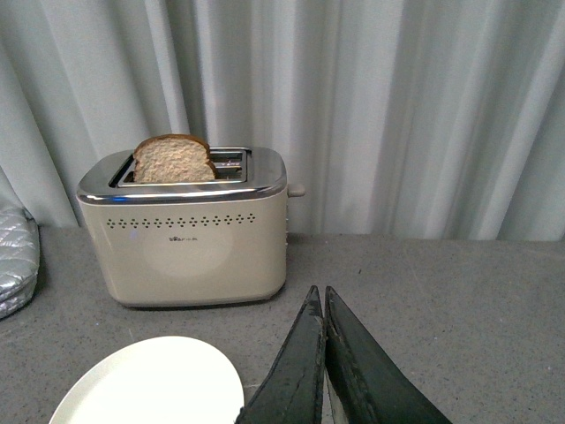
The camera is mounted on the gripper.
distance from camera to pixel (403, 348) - 17.0 inches
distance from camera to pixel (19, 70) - 21.8 inches
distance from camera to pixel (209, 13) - 19.2 inches
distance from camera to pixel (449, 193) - 23.9 inches
